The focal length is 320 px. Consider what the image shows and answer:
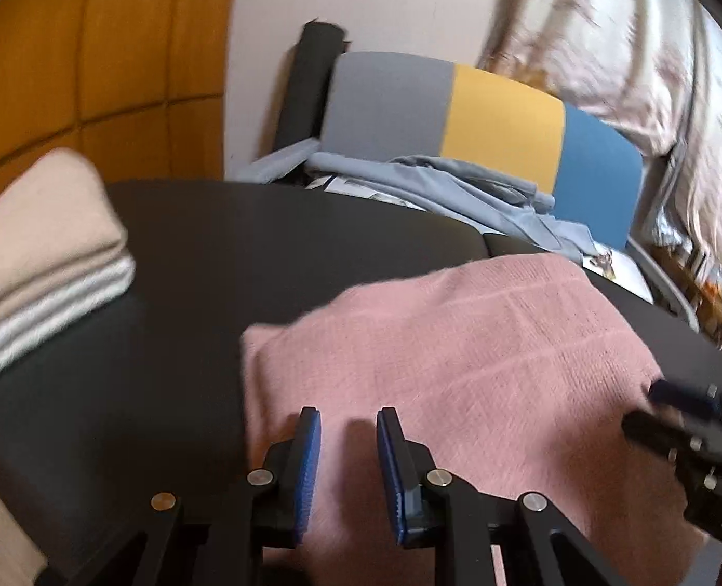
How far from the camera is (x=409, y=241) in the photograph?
1.294ft

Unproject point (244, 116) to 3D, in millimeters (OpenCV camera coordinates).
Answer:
(-494, -793, 1185)

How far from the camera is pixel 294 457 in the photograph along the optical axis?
8.2 centimetres

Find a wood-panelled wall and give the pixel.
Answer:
(67, 46)

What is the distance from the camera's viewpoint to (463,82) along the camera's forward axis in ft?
2.610

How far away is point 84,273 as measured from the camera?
0.200 meters

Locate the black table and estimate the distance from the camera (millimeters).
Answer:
[249, 239], 347 millimeters

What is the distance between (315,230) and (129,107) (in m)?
0.871

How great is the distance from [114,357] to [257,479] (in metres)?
0.201

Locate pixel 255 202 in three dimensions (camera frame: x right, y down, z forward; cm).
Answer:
(-15.3, -13.7, 43.9)

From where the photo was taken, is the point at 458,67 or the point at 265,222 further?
the point at 458,67

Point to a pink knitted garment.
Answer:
(483,343)

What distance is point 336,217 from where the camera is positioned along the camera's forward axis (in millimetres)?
420

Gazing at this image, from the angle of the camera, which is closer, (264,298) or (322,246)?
(264,298)

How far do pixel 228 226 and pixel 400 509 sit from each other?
1.250ft

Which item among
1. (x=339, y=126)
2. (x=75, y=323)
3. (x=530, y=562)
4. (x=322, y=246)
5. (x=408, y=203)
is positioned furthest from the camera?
(x=339, y=126)

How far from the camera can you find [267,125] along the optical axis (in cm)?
120.0

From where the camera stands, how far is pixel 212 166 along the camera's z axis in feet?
3.988

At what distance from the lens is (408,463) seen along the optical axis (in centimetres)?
7.8

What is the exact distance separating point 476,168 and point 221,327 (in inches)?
32.35
